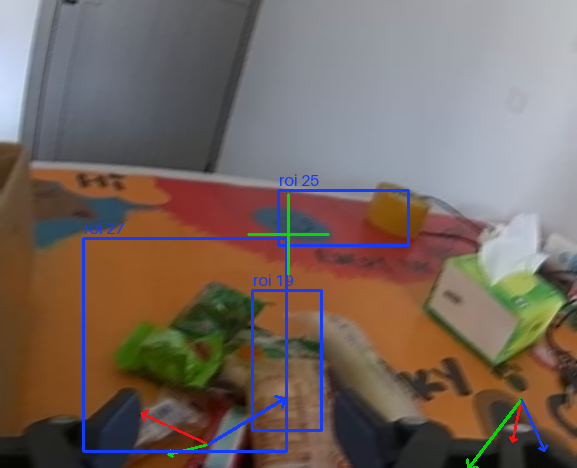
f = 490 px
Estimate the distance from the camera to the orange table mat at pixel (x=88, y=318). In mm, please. 300 mm.
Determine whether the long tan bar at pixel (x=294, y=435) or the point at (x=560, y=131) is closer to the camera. The long tan bar at pixel (x=294, y=435).
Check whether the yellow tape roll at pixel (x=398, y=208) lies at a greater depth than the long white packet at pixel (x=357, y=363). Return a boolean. True
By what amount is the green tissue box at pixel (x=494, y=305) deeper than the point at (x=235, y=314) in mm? 110 mm.
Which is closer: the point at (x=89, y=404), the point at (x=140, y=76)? The point at (x=89, y=404).
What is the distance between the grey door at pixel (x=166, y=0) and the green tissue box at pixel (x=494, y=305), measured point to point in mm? 1824 mm.
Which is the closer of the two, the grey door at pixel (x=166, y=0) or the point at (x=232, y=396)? The point at (x=232, y=396).
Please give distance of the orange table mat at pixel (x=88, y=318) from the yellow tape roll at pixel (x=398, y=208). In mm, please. 452 mm.
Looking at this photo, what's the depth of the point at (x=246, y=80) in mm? 2004 mm.
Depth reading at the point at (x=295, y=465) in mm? 207 mm.
